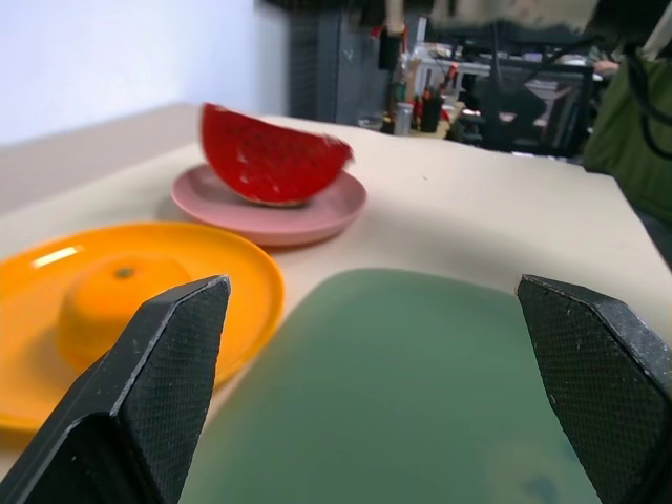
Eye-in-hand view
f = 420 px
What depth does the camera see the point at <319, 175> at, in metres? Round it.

0.41 m

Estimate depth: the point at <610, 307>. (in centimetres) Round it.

7 cm

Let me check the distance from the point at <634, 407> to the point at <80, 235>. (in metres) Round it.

0.36 m

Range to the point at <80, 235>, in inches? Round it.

13 in

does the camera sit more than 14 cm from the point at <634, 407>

No

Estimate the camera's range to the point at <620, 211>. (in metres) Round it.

0.51 m

